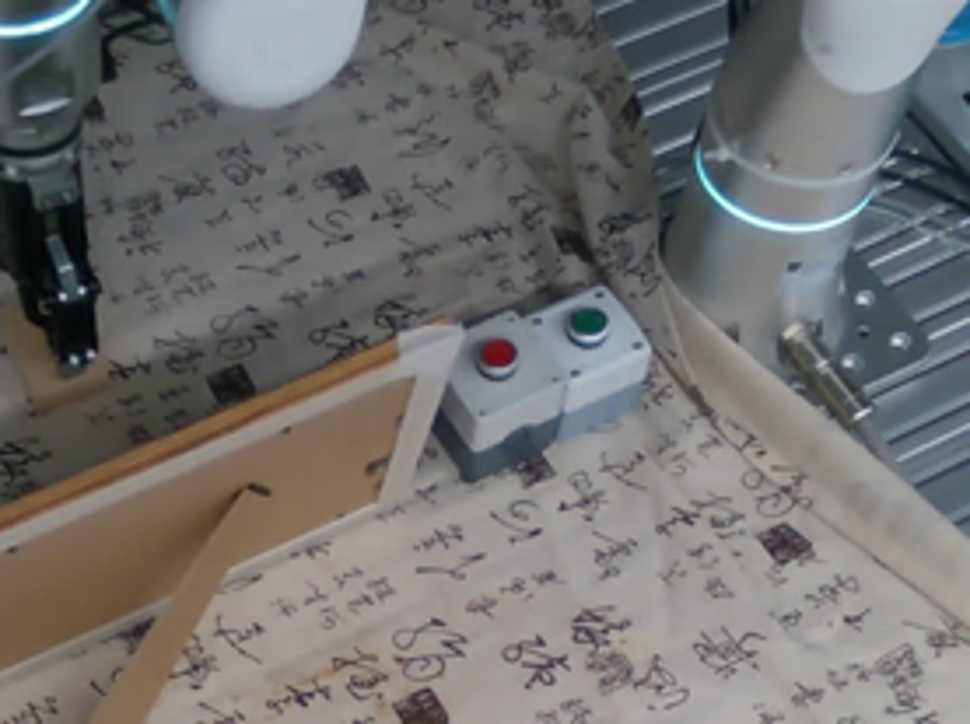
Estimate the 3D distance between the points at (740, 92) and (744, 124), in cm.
2.0
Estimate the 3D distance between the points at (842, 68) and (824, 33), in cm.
3.3
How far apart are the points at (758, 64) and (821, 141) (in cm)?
6.3
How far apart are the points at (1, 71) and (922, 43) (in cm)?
53.6
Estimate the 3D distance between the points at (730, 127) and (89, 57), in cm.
41.0
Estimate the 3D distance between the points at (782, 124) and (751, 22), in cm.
6.4
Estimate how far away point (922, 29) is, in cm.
93.8
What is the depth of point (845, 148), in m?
1.02
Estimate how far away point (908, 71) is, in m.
0.97
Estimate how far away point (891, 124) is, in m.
1.02
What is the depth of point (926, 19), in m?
0.93
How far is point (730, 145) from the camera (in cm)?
105.3
